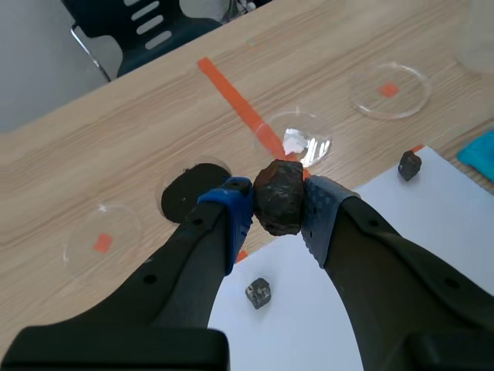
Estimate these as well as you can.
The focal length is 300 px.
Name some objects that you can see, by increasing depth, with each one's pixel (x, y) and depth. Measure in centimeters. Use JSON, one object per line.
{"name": "white paper sheet", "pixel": [306, 325], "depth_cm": 24.6}
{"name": "orange tape strip", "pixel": [104, 241], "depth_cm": 32.7}
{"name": "clear petri dish", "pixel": [110, 234], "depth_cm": 33.1}
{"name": "black round disc", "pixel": [181, 195], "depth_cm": 33.9}
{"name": "clear petri dish", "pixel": [298, 131], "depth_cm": 34.4}
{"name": "clear petri dish", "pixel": [391, 90], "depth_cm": 36.7}
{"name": "orange tape strip", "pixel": [265, 134], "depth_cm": 36.8}
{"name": "dark green chair", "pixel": [144, 31], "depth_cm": 104.6}

